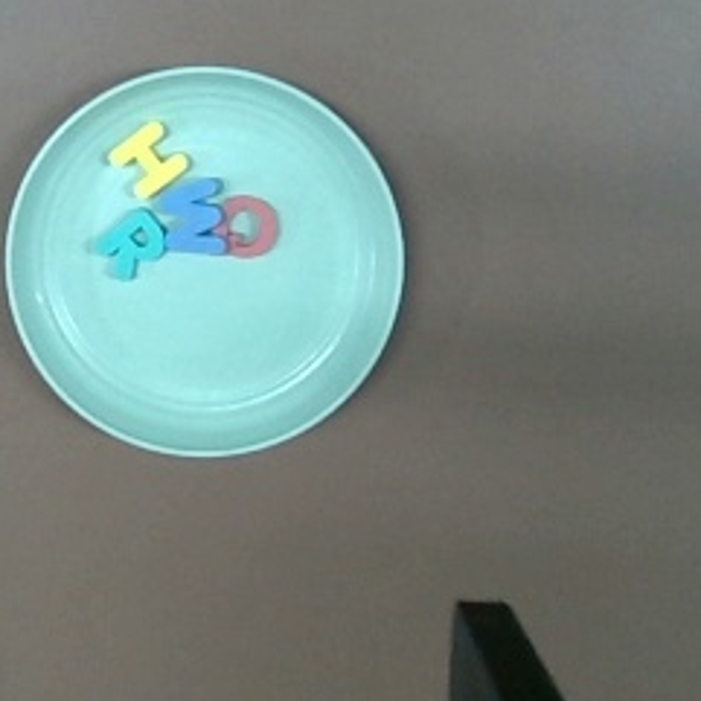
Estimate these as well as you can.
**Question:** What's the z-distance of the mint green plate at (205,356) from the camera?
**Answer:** 59.4 cm

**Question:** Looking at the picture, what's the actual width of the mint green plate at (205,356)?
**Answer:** 20.0 cm

